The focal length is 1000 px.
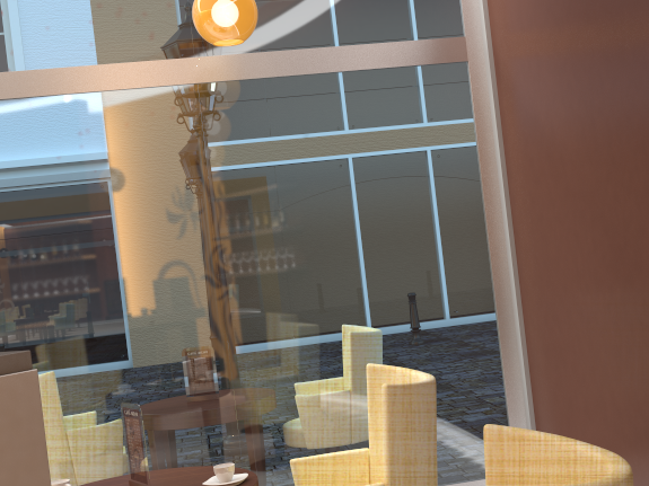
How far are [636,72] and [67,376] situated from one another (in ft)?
10.9

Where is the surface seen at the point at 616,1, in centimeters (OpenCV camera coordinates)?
(117, -97, 396)

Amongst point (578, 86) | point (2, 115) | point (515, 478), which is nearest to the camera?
point (515, 478)

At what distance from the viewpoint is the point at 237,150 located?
219 inches

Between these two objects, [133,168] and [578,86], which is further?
[133,168]

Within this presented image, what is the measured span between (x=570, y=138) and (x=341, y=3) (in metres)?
1.70

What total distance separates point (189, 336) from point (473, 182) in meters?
1.83

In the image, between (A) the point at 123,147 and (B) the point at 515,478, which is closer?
(B) the point at 515,478

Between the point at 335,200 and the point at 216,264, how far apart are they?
0.75 m

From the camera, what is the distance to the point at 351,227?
18.5 feet

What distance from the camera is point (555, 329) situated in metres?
5.14

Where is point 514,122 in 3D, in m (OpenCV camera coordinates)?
(1.04, -0.66, 5.44)

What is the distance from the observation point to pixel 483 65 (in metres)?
5.75

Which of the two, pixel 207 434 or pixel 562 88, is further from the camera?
pixel 207 434

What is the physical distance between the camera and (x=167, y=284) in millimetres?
5500

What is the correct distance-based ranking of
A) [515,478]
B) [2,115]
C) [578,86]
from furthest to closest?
[2,115] → [578,86] → [515,478]

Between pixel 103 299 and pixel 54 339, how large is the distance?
330 millimetres

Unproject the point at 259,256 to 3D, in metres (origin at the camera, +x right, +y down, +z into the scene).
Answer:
(-0.36, 0.08, 5.57)

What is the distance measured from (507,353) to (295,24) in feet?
7.30

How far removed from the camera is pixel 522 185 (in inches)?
214

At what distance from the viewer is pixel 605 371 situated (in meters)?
4.53

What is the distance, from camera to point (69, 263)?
214 inches

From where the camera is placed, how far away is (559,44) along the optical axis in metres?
4.66
